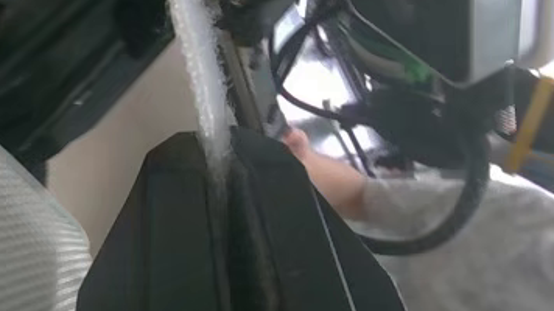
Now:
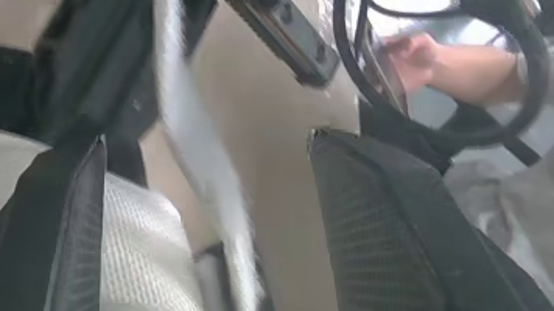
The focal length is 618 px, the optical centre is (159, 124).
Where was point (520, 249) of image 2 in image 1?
out of view
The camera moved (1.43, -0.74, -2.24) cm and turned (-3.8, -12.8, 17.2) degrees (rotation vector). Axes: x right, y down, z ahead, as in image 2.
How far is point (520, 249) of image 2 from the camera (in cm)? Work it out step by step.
In image 1: out of view, so can't triangulate
Depth: about 80.1 cm
